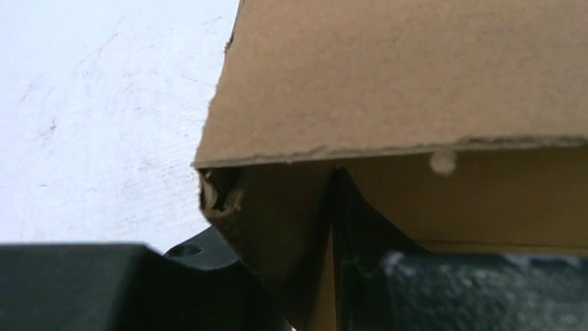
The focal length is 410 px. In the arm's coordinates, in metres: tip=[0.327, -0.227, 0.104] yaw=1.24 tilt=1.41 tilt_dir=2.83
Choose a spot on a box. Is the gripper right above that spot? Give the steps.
Box: at (462, 53)
Spot straight below the gripper: (316, 175)
Gap right in the picture: about 0.039 m
Gap up in the picture: about -0.014 m, after correcting for the viewing angle (in raw pixels, the point is above the landing spot)
Picture right, in the arm's axes = (cos(yaw), sin(yaw)) = (cos(1.24), sin(1.24)) = (0.325, 0.946)
Picture up, in the arm's axes = (-sin(yaw), cos(yaw)) = (-0.946, 0.325)
Move = gap right * picture right + gap up * picture up = 0.039 * (0.325, 0.946) + (-0.014) * (-0.946, 0.325) = (0.026, 0.032) m
Target = tip + move = (0.327, -0.227) + (0.026, 0.032) = (0.353, -0.195) m
Length of the move = sqrt(0.026^2 + 0.032^2) = 0.041 m
Lined up (within 0.02 m)? 0.041 >= 0.02, so no
